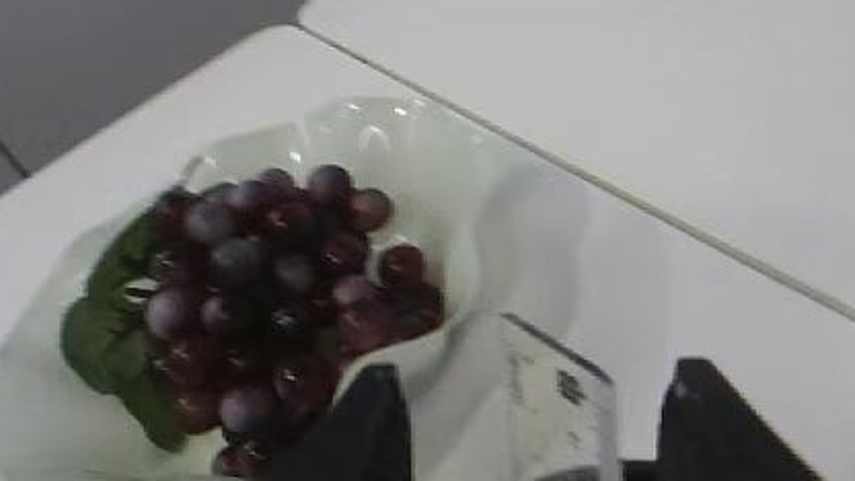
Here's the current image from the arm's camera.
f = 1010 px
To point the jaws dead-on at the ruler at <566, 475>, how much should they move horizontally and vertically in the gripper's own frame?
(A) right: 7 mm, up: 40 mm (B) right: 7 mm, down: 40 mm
B
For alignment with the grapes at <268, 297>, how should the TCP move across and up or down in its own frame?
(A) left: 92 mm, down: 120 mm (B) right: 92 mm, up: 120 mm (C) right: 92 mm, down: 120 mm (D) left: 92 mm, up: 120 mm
A
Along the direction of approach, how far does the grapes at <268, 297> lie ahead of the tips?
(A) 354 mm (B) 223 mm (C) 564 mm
B
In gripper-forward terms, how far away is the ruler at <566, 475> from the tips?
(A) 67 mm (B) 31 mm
B
